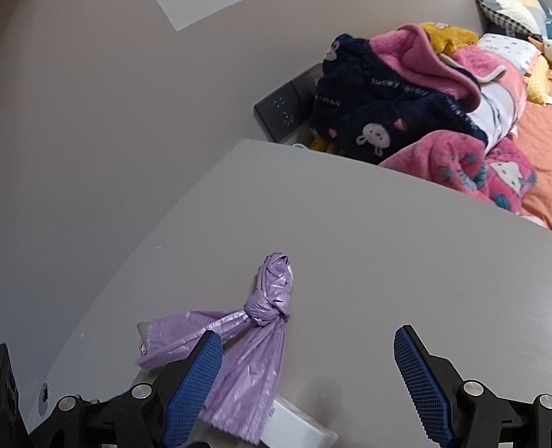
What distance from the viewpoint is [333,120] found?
433mm

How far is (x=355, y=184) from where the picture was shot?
0.271 metres

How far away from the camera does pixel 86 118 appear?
0.300 metres

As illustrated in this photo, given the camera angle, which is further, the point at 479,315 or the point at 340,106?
the point at 340,106

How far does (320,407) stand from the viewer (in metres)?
0.153

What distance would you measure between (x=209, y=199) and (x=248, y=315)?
0.732 feet

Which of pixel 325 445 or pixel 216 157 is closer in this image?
pixel 325 445

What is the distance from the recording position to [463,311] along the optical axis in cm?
14.8

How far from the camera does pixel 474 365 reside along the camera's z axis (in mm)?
123

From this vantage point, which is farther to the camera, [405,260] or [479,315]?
[405,260]

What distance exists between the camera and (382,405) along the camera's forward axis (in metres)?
0.136

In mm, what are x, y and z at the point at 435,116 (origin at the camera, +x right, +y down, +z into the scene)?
(203, -150, 314)

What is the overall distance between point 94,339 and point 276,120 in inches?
17.91

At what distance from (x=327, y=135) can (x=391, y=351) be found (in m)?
0.379

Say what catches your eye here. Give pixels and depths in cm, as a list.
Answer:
- worktop (401, 248): 20.2 cm

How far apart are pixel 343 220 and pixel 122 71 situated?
0.348m

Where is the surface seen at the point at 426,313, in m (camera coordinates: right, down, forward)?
(0.098, 0.057, 0.161)

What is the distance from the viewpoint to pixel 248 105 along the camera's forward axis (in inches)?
17.58
